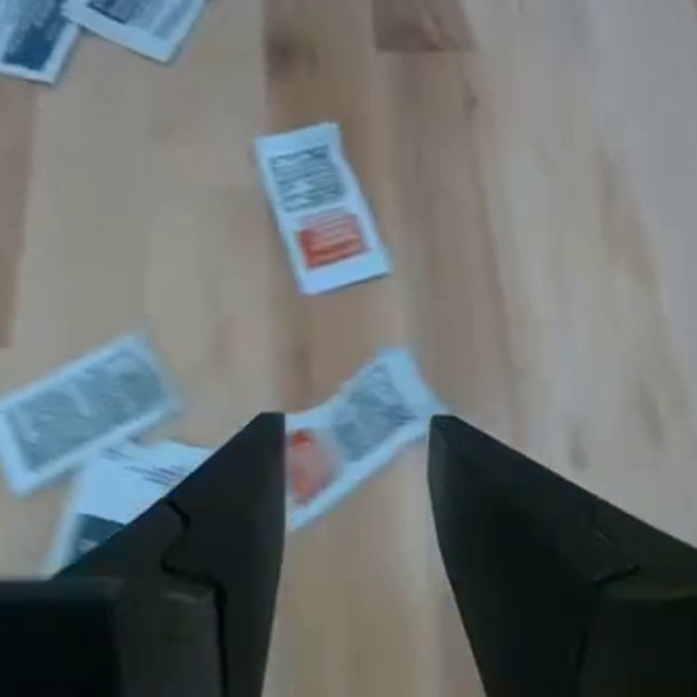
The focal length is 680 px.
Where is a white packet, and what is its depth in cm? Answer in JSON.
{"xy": [319, 204], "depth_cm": 23.8}
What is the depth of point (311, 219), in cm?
23.6
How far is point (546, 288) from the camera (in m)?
0.229
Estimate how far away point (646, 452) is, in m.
0.210
